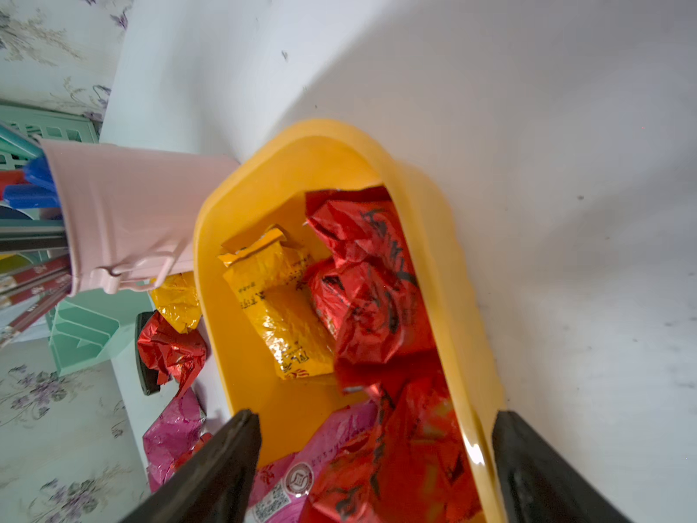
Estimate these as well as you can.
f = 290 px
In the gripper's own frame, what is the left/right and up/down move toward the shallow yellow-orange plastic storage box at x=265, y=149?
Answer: To center the shallow yellow-orange plastic storage box at x=265, y=149 on the tool axis, the gripper moves 45 mm to the left and 71 mm up.
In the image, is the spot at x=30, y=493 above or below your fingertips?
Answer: In the image, the spot at x=30, y=493 is below the fingertips.
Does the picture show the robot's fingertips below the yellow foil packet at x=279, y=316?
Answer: Yes.
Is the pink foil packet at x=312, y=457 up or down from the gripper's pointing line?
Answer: In gripper coordinates, pointing straight at the pink foil packet at x=312, y=457 requires the gripper to move down.
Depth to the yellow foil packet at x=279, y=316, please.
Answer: 168 mm.
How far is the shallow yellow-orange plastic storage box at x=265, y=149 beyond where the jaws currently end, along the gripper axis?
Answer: About 70 mm along the axis.
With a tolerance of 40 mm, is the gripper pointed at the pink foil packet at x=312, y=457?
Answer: no
